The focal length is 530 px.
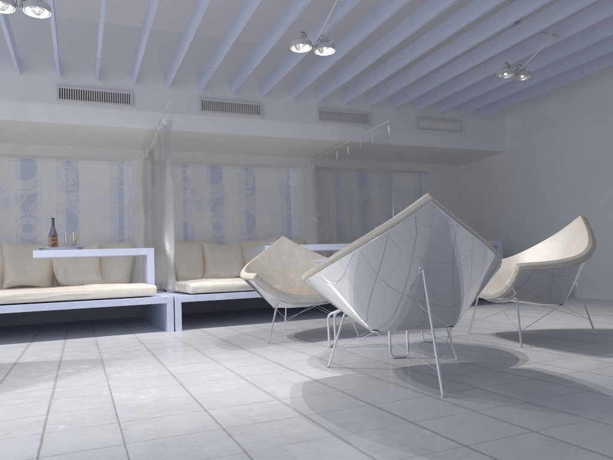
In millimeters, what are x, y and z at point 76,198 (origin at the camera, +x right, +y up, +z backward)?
(-2734, 373, -6306)

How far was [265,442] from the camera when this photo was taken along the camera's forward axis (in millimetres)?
1516

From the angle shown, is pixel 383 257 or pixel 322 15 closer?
pixel 383 257

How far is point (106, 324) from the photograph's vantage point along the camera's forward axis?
17.6 feet

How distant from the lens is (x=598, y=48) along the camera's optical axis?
205 inches

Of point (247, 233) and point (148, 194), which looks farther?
point (247, 233)

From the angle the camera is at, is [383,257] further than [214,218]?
No

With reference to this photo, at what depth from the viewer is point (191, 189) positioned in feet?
22.5

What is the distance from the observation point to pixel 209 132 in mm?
5773

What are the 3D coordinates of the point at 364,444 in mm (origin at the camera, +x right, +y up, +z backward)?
(161, -591, -1461)

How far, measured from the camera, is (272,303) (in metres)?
3.79

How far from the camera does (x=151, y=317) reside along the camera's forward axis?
17.8 feet

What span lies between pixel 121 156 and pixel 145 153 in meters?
0.46

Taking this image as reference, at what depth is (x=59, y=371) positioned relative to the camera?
280cm

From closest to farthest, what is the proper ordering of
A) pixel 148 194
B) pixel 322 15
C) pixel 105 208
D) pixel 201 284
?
pixel 201 284
pixel 322 15
pixel 148 194
pixel 105 208

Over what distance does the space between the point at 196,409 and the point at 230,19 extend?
180 inches

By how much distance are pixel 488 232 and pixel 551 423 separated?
652cm

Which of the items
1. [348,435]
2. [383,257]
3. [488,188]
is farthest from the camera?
[488,188]

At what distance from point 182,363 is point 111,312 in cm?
366

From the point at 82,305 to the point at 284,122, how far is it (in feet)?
10.1

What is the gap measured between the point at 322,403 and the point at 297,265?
7.49 feet

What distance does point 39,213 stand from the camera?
20.1ft

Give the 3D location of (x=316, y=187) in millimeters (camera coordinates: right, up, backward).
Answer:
(133, 567, -7128)
